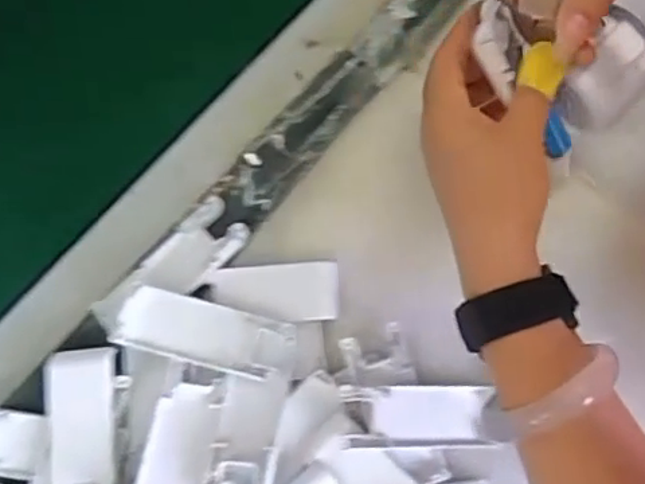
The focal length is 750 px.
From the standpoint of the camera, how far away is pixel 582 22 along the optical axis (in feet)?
1.087

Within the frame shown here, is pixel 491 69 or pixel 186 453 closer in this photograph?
pixel 491 69

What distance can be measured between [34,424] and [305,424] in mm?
173

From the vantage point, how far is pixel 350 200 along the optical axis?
0.526 metres

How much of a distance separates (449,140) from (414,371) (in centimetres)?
17.8

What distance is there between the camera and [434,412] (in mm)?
481

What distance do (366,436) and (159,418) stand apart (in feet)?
0.415

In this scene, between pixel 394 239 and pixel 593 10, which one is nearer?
pixel 593 10

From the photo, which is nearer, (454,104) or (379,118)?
(454,104)

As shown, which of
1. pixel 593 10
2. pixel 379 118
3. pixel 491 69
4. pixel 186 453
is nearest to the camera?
pixel 593 10

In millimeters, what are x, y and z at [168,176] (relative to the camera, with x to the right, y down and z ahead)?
(-105, -48, 558)

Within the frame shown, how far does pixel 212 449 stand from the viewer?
0.483m

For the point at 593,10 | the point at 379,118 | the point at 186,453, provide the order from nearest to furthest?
the point at 593,10
the point at 186,453
the point at 379,118

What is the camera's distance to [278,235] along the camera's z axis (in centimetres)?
52.3

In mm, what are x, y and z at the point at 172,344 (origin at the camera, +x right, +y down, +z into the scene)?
(-90, 63, 502)

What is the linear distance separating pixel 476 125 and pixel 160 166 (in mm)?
270

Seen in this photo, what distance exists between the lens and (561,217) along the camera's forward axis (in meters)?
0.515

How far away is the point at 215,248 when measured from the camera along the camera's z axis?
1.682 ft

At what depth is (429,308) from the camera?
501mm

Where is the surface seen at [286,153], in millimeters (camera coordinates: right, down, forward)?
(-22, -64, 548)

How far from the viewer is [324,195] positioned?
527 millimetres

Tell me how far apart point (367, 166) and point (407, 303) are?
0.101 m

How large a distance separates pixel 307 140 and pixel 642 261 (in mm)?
252
